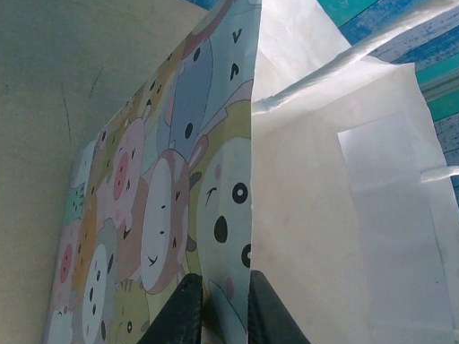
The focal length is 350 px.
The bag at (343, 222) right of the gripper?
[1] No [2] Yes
2
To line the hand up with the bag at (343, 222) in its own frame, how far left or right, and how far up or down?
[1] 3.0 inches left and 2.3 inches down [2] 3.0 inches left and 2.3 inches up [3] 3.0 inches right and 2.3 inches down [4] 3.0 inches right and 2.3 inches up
3
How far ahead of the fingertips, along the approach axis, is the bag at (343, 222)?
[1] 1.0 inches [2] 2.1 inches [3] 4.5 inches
3
